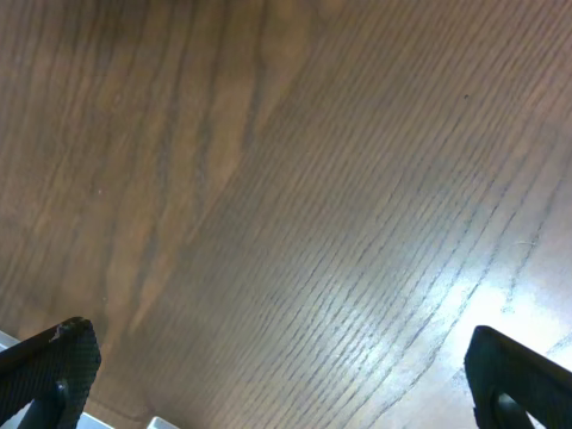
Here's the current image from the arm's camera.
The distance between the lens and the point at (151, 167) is 8.5 in.
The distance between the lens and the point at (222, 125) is 8.2 in.
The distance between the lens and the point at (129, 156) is 8.5 in.
